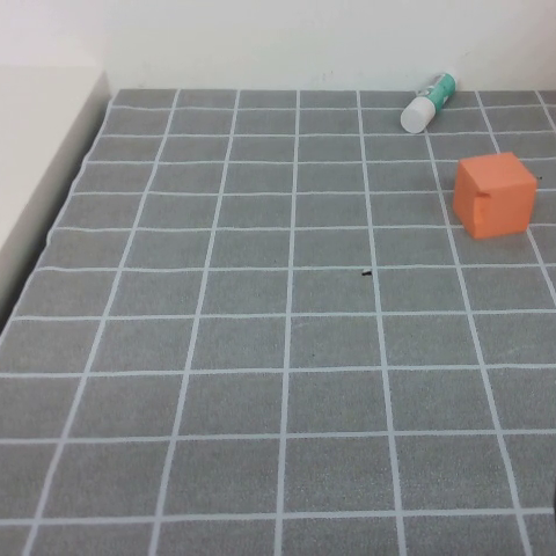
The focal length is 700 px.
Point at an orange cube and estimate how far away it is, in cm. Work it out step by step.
Location: (495, 185)
Edge pixels: (454, 201), (536, 189)
Size in the image = √((536 - 454)² + (201 - 189)²) = 83 px
Physical size ≈ 5.1 cm
Distance from the camera = focal length · physical size / size in the image = 700 · 5.1 / 83 = 43.0 cm
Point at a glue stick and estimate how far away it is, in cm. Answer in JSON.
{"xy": [430, 101], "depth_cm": 53.1}
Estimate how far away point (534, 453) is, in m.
0.312
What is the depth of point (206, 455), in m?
0.310
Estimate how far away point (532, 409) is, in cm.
33.1
